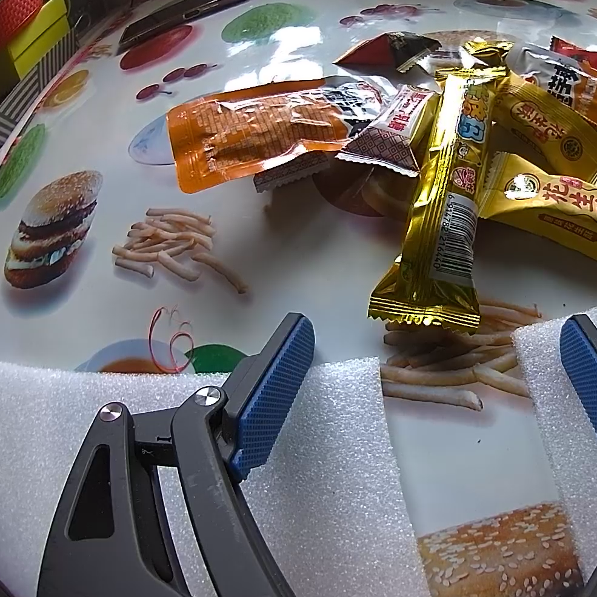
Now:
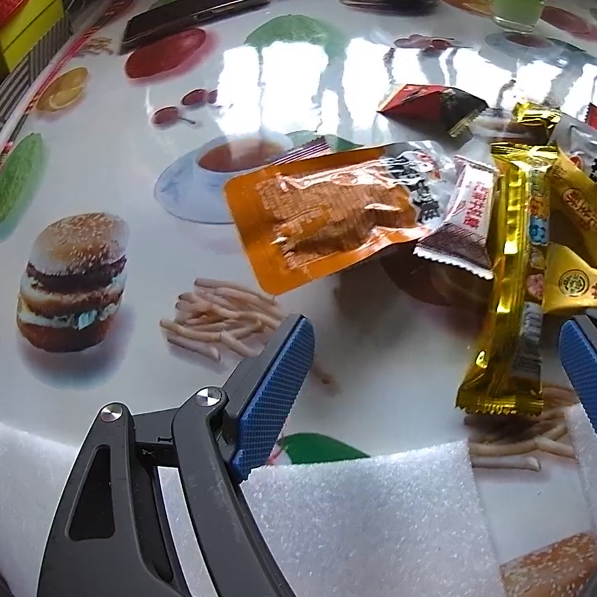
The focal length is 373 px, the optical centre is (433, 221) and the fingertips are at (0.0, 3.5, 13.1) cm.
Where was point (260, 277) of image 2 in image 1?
[182, 181]
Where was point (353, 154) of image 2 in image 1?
[291, 83]
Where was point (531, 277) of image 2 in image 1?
[458, 169]
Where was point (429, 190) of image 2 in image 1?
[366, 111]
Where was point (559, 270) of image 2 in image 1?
[506, 176]
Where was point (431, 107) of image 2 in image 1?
[382, 51]
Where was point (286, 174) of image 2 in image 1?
[223, 100]
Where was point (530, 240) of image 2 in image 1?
[458, 135]
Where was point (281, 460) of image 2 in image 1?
[186, 371]
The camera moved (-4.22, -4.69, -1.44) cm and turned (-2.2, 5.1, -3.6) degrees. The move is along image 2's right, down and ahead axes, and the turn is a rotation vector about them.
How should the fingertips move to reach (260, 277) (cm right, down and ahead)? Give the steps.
Match in image 1: (182, 181)
Lens distortion: too large to triangulate
Estimated depth ≈ 12.3 cm
Right of the camera ≈ -6.2 cm
Down from the camera ≈ 2.0 cm
Offset = (right, down, depth) − fingertips = (-6.2, 2.0, 12.3) − (0.0, 3.5, 13.1) = (-6.2, -1.5, -0.8) cm
If I closed now, would that point be between the fingertips? no
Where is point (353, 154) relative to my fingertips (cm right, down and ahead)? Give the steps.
Match in image 1: (291, 83)
Lens distortion: too large to triangulate
Estimated depth ≈ 17.1 cm
Right of the camera ≈ -3.8 cm
Down from the camera ≈ -3.2 cm
Offset = (right, down, depth) − fingertips = (-3.8, -3.2, 17.1) − (0.0, 3.5, 13.1) = (-3.8, -6.7, 4.0) cm
If I closed now, would that point be between the fingertips? no
